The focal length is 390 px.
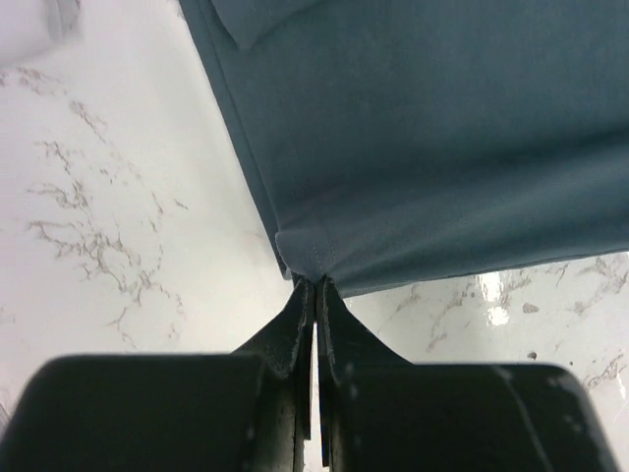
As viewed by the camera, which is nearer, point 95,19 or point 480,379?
point 480,379

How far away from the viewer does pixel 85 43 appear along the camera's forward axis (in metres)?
0.196

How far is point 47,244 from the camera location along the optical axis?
0.224 meters

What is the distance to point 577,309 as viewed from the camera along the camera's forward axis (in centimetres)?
23.8

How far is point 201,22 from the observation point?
0.194 m

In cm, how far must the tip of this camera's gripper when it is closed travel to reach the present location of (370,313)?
9.8

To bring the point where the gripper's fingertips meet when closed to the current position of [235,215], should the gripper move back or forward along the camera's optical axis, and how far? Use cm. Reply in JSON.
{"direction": "forward", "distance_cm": 7.2}

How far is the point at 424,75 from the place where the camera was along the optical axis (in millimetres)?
202

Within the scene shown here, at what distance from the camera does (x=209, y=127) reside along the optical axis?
20.8cm

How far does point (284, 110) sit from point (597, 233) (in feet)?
0.601

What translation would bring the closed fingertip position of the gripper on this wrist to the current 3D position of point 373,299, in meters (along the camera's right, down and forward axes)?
(0.034, 0.019, 0.086)

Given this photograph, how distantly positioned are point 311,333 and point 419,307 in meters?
0.157

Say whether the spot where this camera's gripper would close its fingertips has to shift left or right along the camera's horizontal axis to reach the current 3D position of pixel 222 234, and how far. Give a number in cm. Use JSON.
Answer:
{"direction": "left", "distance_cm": 5.5}

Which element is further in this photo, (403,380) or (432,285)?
(432,285)

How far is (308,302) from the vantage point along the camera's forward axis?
0.114 meters

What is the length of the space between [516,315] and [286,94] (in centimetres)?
19.1

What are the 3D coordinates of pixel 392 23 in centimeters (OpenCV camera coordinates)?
(3.7, -10.9, 19.4)

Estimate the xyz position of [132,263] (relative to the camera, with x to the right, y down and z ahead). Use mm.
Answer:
(-112, 15, 228)

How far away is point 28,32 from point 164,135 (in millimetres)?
69

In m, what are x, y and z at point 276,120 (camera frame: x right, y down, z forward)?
(-0.023, -0.063, 0.208)

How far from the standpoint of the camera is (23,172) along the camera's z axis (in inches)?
8.39

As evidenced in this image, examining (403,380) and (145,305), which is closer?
(403,380)

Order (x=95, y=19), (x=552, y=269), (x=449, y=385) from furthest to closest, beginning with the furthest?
(x=552, y=269)
(x=95, y=19)
(x=449, y=385)

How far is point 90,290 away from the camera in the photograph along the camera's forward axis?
23.2 centimetres

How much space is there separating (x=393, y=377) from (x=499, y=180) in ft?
0.645

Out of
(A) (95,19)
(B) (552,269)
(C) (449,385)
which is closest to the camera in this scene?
(C) (449,385)

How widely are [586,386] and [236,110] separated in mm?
282
